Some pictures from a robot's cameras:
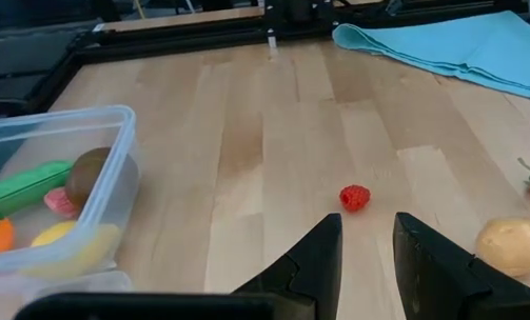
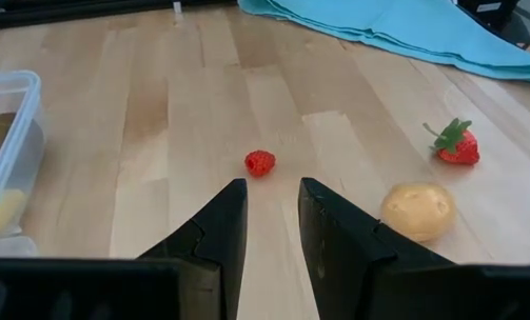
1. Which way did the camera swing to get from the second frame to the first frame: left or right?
Left.
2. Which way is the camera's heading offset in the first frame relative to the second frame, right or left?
Left.
